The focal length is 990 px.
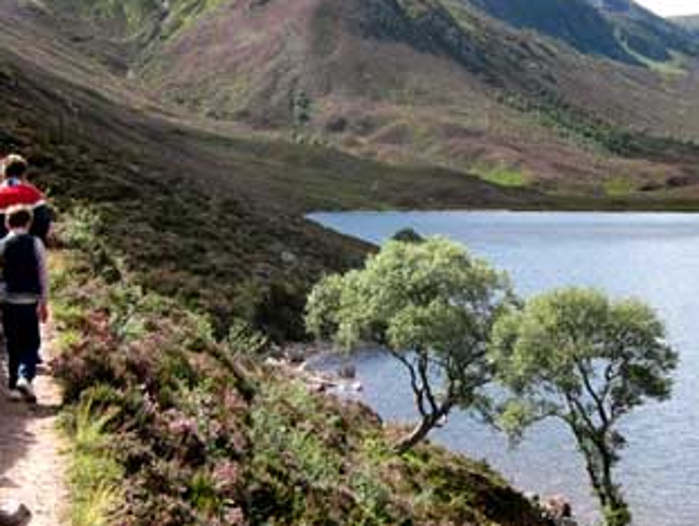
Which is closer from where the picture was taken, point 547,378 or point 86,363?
point 86,363

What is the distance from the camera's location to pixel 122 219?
76.8 m

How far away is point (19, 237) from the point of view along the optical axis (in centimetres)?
1591

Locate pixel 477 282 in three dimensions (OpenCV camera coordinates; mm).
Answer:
(5943, 899, 45631)

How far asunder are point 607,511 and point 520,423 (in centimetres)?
557

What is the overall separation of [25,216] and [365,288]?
31.5 meters

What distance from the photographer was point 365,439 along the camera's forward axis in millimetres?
31097

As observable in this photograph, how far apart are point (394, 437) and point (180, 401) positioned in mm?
24091

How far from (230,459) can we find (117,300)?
9206 millimetres

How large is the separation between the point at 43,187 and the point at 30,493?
60270mm

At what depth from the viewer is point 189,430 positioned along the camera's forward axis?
48.8ft

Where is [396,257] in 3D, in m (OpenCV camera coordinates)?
(2.27, -0.25, 46.91)

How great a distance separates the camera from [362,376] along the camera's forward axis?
2944 inches

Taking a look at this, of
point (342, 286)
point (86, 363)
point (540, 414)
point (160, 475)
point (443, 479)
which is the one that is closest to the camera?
point (160, 475)

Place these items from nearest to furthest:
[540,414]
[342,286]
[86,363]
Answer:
1. [86,363]
2. [540,414]
3. [342,286]

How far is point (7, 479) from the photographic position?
481 inches

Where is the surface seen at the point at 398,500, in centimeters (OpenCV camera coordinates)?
(112, 528, 2214)

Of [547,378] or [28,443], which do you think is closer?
[28,443]

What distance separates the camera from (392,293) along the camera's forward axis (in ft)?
149

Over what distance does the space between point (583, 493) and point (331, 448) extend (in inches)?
1069

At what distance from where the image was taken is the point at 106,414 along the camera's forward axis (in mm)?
14176

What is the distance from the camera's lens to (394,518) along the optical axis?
19971 mm

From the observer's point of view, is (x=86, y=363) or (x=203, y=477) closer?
(x=203, y=477)
